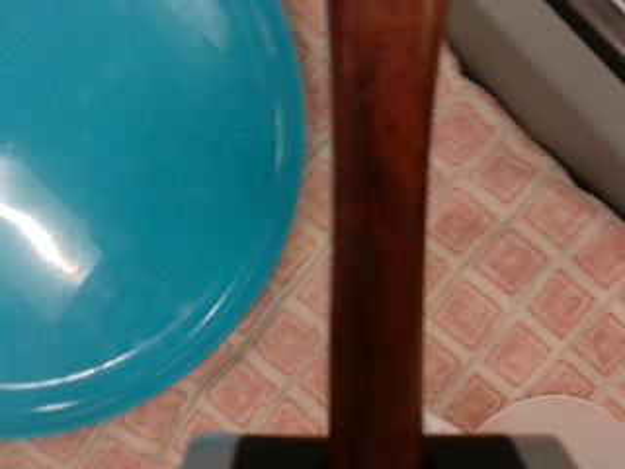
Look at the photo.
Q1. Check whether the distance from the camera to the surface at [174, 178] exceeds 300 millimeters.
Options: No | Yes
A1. No

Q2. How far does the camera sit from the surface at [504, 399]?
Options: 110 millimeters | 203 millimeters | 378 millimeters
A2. 203 millimeters

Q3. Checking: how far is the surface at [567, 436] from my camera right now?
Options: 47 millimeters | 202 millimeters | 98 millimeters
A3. 202 millimeters

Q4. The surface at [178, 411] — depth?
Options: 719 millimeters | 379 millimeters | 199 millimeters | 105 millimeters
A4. 199 millimeters

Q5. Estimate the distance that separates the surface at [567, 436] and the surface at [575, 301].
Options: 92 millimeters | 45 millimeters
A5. 45 millimeters

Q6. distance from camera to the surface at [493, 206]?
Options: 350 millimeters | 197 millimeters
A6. 197 millimeters

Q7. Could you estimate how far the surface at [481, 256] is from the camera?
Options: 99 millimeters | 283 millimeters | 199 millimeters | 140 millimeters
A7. 199 millimeters

